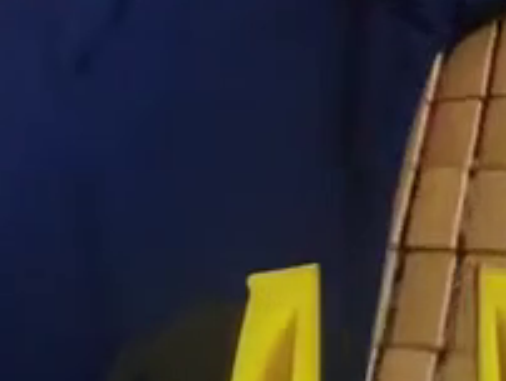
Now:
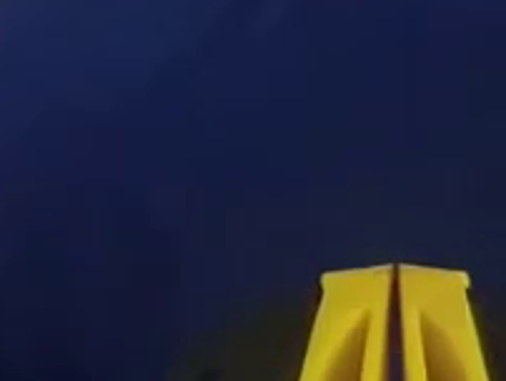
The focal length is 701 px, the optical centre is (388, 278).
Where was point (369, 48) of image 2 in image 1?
[74, 316]
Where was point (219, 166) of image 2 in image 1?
out of view
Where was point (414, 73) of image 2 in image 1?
[114, 331]
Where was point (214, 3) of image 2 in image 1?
out of view
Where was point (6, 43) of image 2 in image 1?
out of view
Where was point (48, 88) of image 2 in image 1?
out of view
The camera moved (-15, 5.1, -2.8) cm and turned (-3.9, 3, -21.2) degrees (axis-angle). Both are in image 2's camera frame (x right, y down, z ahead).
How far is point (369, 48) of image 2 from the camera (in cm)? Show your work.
Same point in image 1: (74, 316)
Lens distortion: too large to triangulate
Depth by eye ≈ 33.6 cm
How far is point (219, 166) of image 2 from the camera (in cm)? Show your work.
Same point in image 1: out of view, so can't triangulate
Depth by eye ≈ 30.9 cm
